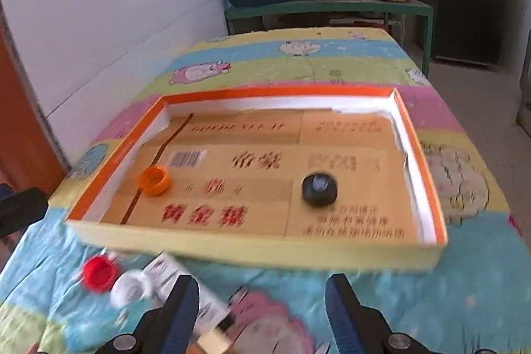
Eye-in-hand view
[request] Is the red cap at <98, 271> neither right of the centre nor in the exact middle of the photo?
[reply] yes
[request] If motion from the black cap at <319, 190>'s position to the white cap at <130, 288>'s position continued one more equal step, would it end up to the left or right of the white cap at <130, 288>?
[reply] left
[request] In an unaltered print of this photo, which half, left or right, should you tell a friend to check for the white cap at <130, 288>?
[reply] left
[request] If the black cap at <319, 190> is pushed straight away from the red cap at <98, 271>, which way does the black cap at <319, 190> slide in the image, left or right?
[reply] right
